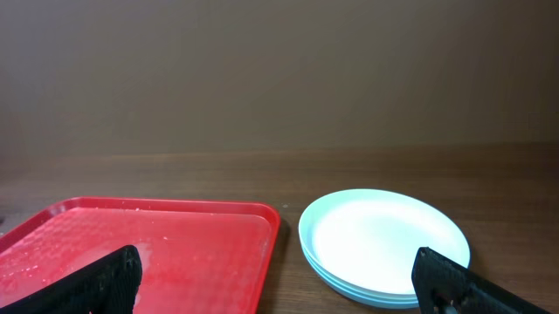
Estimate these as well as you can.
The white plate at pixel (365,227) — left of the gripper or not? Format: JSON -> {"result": false}
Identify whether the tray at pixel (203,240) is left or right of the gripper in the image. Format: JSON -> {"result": "left"}
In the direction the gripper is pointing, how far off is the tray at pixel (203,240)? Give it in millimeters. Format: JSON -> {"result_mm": 230}
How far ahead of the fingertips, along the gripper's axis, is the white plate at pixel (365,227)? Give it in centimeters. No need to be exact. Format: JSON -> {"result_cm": 23}
